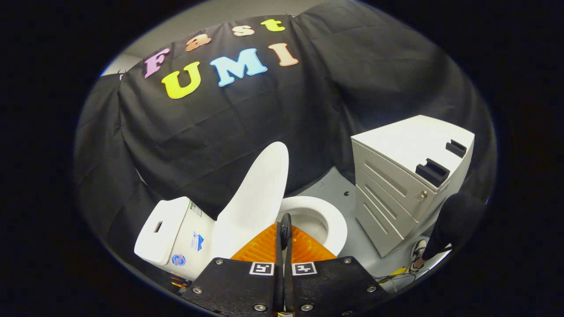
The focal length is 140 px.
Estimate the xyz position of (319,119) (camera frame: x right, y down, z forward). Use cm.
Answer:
(28.2, -43.6, 116.1)

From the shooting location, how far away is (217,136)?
0.92m

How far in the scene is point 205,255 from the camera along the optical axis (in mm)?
303

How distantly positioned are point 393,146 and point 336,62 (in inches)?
34.93

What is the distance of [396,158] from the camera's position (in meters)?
0.30

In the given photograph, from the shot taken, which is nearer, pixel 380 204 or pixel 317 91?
pixel 380 204

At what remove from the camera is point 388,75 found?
51.9cm

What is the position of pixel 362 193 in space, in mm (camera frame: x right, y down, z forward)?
(345, 151, 575)

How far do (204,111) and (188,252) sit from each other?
958mm

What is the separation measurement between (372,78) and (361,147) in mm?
641

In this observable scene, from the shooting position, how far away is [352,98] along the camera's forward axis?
871mm

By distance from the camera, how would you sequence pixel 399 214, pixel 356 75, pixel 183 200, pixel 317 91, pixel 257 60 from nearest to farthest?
1. pixel 399 214
2. pixel 183 200
3. pixel 356 75
4. pixel 257 60
5. pixel 317 91

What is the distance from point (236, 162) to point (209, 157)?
214mm

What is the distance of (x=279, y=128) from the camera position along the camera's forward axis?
105.1 cm

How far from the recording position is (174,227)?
0.881ft

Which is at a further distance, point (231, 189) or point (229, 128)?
point (231, 189)

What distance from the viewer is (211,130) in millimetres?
890

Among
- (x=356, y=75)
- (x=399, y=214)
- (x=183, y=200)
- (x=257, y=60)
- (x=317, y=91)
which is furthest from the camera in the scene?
(x=317, y=91)

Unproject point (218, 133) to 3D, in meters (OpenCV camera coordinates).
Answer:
(-0.474, -0.246, 0.912)

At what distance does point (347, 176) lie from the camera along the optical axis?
4.003 ft

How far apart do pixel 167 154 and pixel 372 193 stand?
50.40 inches

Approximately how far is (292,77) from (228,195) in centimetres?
120.6

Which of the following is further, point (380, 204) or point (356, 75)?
point (356, 75)
